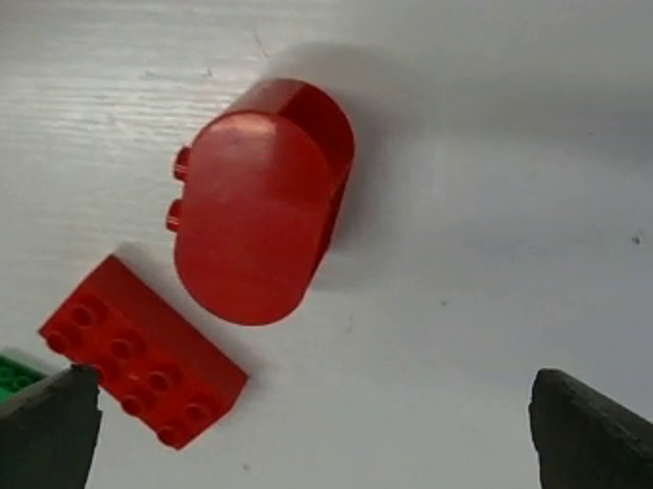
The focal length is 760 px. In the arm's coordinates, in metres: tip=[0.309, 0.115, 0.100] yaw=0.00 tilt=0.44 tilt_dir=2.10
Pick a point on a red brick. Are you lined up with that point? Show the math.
Red brick: at (143, 349)
Where the gripper would land: (391, 218)
Offset right in the image ≈ -0.077 m
Offset up in the image ≈ -0.045 m
Image right, in the arm's axes = (cos(yaw), sin(yaw)) = (cos(0.00), sin(0.00)) = (1.000, 0.000)
Image up, in the arm's axes = (-sin(yaw), cos(yaw)) = (0.000, 1.000)
Move = offset right × image right + offset up × image up = -0.077 × (1.000, 0.000) + (-0.045) × (0.000, 1.000) = (-0.077, -0.045) m
Target = tip + move = (0.309, 0.115) + (-0.077, -0.045) = (0.232, 0.070) m
Length of the move = √((-0.077)² + (-0.045)²) = 0.089 m
Lined up (within 0.02 m)? 0.089 ≥ 0.02, so no
